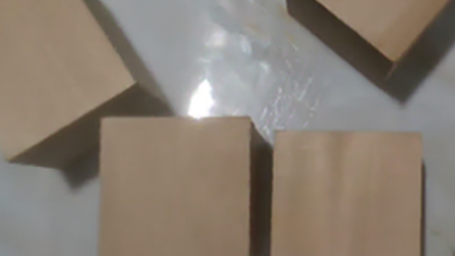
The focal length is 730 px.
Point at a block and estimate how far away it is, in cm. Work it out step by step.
Position in the image: (348, 174)
Endpoints: (273, 207), (422, 210)
Apparent size = sqrt((422 - 273)**2 + (210 - 207)**2) = 149 px
Physical size ~ 5.8 cm
Distance = focal length * physical size / apparent size = 730 * 5.8 / 149 = 28.4 cm
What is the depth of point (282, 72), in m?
0.35
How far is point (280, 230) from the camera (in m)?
0.28
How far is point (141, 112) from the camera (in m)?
0.32
